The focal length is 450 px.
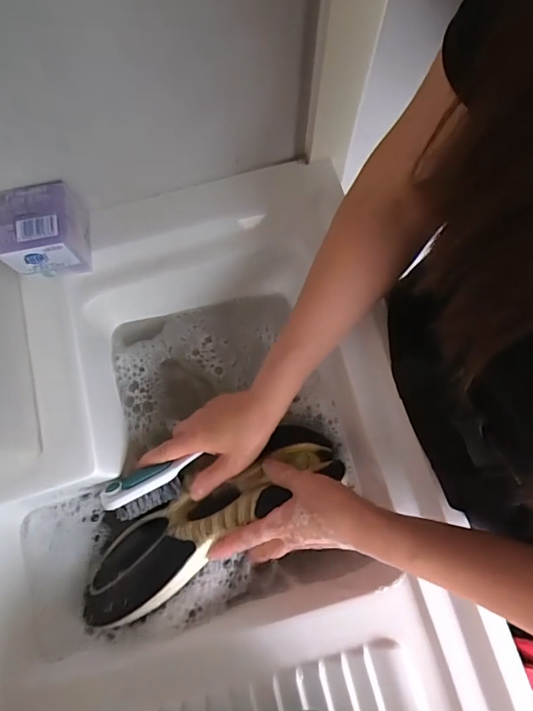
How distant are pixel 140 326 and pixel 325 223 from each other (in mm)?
263

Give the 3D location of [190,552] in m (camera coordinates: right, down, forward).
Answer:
(-0.077, 0.196, 0.451)

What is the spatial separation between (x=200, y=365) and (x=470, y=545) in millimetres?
336

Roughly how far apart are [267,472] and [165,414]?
0.145 m

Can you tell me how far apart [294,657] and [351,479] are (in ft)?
0.580

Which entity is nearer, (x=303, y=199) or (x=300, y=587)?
(x=300, y=587)

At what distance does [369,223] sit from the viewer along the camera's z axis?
1.182 ft

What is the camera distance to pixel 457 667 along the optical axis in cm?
41.4

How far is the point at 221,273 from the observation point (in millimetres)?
528

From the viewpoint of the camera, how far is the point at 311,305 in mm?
414

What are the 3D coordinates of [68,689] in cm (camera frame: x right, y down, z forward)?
(-18.7, 31.5, 42.8)

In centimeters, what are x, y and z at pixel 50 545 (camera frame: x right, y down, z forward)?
(-23.2, 20.3, 48.3)

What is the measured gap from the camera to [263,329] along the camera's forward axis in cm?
57.1

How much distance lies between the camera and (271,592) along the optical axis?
0.481m

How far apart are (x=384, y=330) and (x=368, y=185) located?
5.42 inches

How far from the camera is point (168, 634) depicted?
0.449m

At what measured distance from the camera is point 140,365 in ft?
1.766

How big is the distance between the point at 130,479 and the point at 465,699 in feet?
1.226

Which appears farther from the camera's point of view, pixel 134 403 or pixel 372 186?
pixel 134 403

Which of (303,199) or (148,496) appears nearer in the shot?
(148,496)

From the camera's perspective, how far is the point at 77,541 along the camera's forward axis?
0.492 metres
